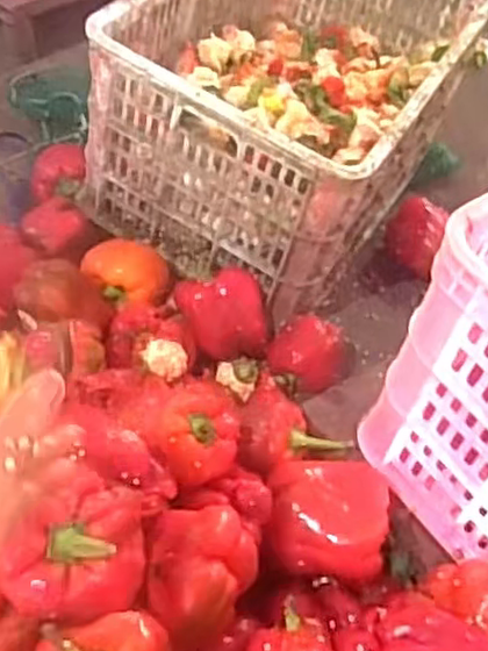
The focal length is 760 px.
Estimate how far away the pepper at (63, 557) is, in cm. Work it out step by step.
Edges: (83, 472), (83, 622)
Actual size ≈ 10.6 cm
Size in the image = 622 - 472 = 150 px
Depth = focal length · actual size / size in the image = 760 · 10.6 / 150 = 53.7 cm
